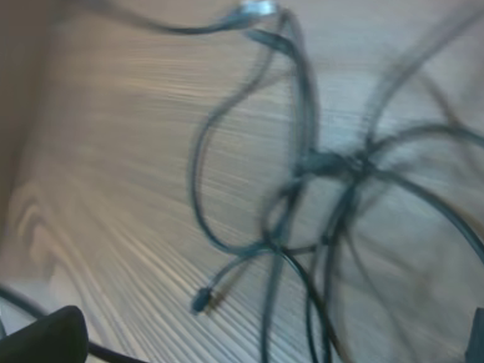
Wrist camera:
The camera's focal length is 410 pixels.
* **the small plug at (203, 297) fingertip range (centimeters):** 20
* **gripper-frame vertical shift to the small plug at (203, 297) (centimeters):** down 12
